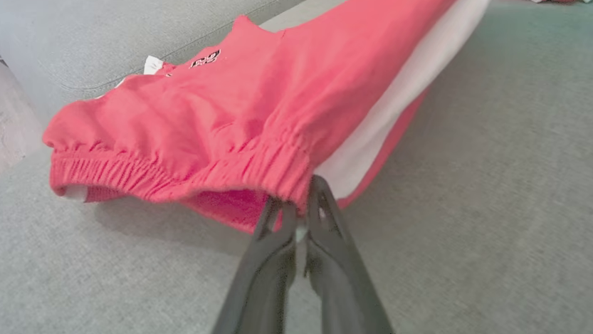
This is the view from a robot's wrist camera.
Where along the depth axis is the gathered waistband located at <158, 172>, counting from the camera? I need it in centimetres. 17.1 centimetres, roughly.
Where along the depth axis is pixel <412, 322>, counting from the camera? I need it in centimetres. 14.2 centimetres, roughly.
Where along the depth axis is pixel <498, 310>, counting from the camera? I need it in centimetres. 14.2 centimetres, roughly.
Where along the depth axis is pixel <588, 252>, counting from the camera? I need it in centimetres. 15.5 centimetres, roughly.
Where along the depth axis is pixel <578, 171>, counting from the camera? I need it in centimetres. 18.4 centimetres, roughly.
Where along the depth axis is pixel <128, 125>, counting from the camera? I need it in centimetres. 19.6 centimetres, roughly.
